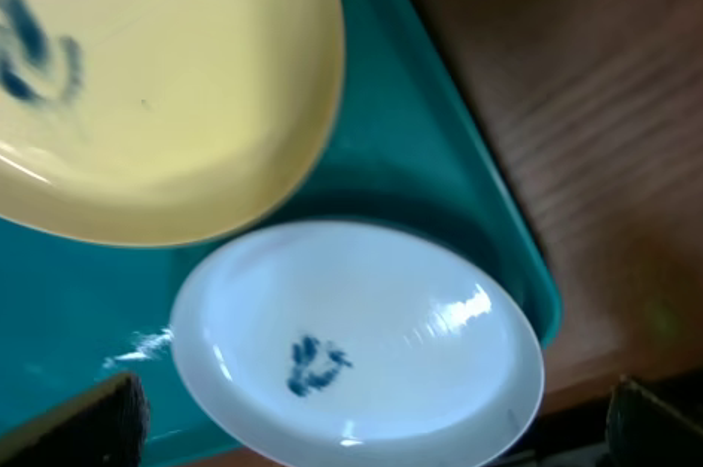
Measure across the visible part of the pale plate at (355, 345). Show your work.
Physical size: about 19.0 cm
Edges: (175, 308), (539, 399)
Size in pixels = sqrt((539 - 175)^2 + (399 - 308)^2) = 375 px
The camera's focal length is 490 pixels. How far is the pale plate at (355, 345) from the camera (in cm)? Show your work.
Depth = focal length * physical size / size in pixels = 490 * 19.0 / 375 = 24.8 cm
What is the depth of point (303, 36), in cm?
16.7
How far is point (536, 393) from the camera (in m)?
0.24
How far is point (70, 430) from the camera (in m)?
0.07
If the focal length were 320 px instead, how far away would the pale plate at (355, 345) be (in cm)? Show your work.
Depth = focal length * physical size / size in pixels = 320 * 19.0 / 375 = 16.2 cm
